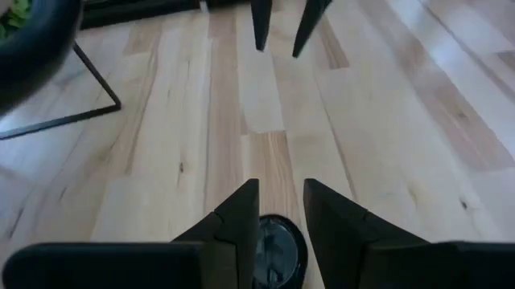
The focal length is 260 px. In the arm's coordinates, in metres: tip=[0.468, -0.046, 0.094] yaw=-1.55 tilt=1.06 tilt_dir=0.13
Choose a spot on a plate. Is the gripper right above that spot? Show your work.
Plate: pixel (273, 242)
Going straight down, the gripper lands at: (299, 259)
Offset right in the picture ≈ -0.017 m
Offset up in the picture ≈ 0.012 m
Picture right, in the arm's axes = (cos(yaw), sin(yaw)) = (cos(-1.55), sin(-1.55)) = (0.021, -1.000)
Picture up, in the arm's axes = (-sin(yaw), cos(yaw)) = (1.000, 0.021)
Move = offset right * picture right + offset up * picture up = -0.017 * (0.021, -1.000) + 0.012 * (1.000, 0.021) = (0.012, 0.017) m
New position = tip + move = (0.468, -0.046) + (0.012, 0.017) = (0.480, -0.029) m
Length of the move = sqrt(0.012^2 + 0.017^2) = 0.021 m
Lined up (within 0.02 m)? 0.021 >= 0.02, so no
